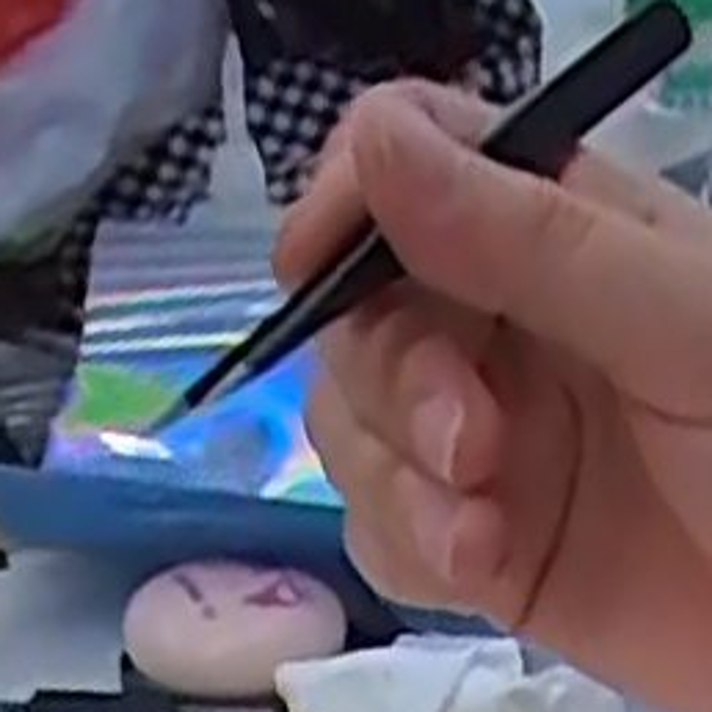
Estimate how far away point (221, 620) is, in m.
0.429
